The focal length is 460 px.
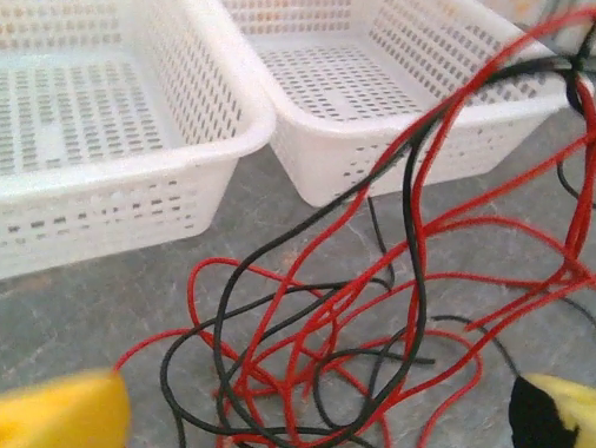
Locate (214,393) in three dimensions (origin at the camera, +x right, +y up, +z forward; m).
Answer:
(-0.046, -0.095, 0.258)

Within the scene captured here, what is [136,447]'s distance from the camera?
234 mm

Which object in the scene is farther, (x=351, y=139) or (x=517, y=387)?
(x=351, y=139)

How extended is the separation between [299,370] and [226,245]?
0.107m

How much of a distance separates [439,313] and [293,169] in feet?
0.485

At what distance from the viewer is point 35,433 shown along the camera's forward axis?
7.0cm

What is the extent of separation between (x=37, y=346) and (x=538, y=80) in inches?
16.71

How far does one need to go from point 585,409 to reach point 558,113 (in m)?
0.560

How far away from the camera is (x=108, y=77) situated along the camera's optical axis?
45.6 centimetres

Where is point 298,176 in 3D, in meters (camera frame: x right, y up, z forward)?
(0.001, 0.036, 0.348)

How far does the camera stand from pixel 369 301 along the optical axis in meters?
0.316

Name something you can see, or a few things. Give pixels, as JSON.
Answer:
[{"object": "cables", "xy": [326, 358]}]

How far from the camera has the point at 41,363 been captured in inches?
10.14

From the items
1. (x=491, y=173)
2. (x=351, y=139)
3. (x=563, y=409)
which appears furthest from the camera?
(x=491, y=173)

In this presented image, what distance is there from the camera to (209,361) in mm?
271

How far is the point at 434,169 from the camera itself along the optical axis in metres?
0.374

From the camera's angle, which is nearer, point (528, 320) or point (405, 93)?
point (528, 320)

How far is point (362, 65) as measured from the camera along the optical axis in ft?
1.784
